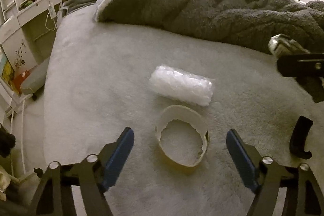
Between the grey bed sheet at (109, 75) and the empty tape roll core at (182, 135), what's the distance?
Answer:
5.3 inches
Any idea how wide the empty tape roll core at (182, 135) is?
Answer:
2.0 inches
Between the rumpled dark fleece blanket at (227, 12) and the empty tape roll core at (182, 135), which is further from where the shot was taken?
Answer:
the rumpled dark fleece blanket
